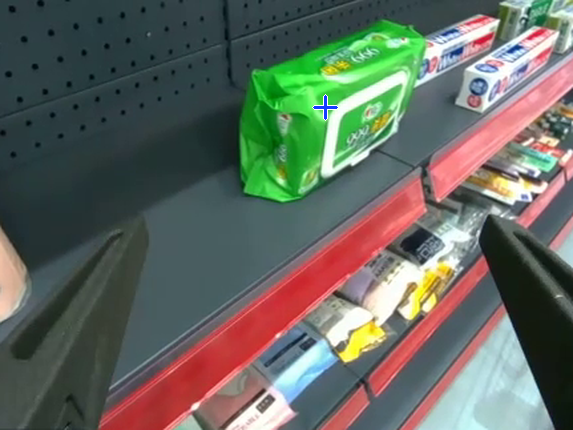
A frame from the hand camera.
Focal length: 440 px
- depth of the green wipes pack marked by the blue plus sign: 347 mm
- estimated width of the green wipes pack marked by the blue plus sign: 108 mm
